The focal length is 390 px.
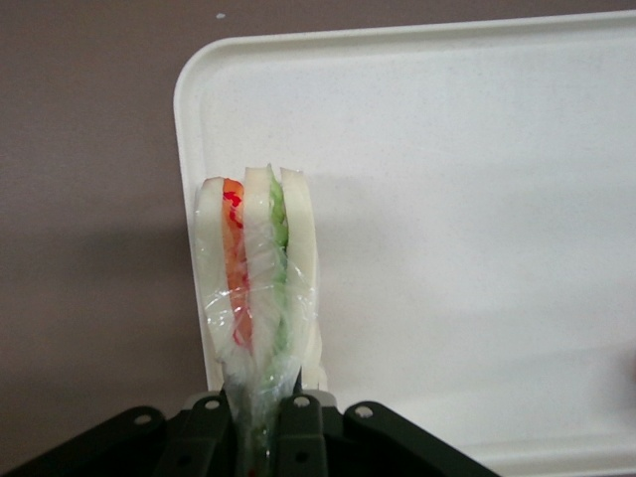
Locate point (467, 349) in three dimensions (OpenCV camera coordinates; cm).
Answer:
(9.0, 6.5, 23.6)

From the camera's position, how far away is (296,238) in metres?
0.14

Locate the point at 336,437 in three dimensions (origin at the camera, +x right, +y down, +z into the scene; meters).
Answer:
(0.004, 0.053, 0.105)

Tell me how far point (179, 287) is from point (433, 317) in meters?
0.15

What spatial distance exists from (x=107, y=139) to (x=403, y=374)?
0.728 feet

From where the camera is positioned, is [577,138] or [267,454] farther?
[577,138]

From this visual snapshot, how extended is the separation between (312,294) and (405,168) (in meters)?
0.12

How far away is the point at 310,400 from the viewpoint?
4.67 inches

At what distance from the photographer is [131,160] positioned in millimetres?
218

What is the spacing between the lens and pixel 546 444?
24.6 centimetres

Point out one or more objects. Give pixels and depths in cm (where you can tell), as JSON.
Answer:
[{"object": "clear-wrapped sandwich", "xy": [256, 288]}, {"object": "cream tray", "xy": [466, 199], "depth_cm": 22.4}]

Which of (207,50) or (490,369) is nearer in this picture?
(207,50)

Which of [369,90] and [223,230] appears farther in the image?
[369,90]

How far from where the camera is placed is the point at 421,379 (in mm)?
238

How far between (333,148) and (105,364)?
190mm

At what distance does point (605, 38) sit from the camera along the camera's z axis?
0.703 ft

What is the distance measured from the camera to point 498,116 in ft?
0.72

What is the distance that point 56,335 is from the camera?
0.761ft
